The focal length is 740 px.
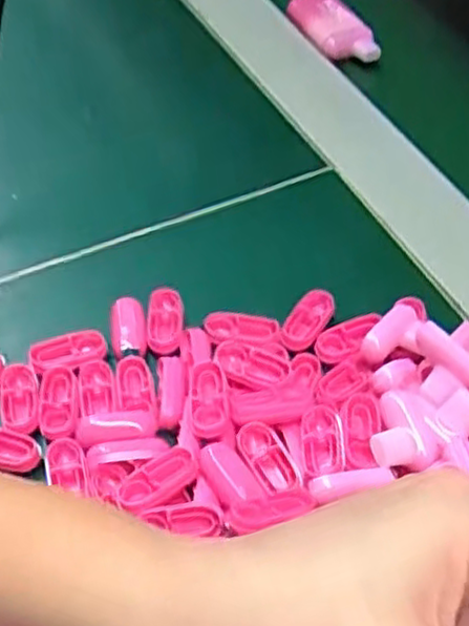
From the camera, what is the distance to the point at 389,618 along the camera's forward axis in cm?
15.6

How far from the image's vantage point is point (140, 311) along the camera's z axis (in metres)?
0.34

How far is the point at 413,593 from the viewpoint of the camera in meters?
0.16

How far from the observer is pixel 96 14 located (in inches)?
19.86

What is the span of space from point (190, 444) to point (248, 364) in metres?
0.05

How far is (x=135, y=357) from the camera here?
324 millimetres

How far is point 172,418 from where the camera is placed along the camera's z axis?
300 mm

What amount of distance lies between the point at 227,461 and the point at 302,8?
0.35m

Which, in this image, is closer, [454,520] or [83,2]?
[454,520]

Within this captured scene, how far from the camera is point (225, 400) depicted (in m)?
0.29

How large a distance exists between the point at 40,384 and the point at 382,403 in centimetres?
14.5

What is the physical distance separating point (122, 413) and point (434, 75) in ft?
3.08

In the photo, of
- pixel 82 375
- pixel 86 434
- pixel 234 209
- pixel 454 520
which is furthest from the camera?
pixel 234 209

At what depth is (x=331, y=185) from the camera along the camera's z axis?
1.403 feet

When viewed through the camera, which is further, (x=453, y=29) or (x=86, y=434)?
(x=453, y=29)

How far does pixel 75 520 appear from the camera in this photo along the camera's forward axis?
0.632 feet

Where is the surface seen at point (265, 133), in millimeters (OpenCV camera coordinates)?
(18, -103, 463)

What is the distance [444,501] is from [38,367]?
0.672 feet

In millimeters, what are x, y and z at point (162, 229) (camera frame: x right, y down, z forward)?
(-38, -42, 398)

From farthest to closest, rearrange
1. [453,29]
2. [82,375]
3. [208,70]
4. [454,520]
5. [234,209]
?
[453,29] → [208,70] → [234,209] → [82,375] → [454,520]

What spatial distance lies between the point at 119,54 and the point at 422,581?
0.43 metres

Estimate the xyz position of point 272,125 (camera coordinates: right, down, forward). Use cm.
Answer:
(2.2, -11.0, 47.4)

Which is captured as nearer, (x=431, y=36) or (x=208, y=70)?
(x=208, y=70)
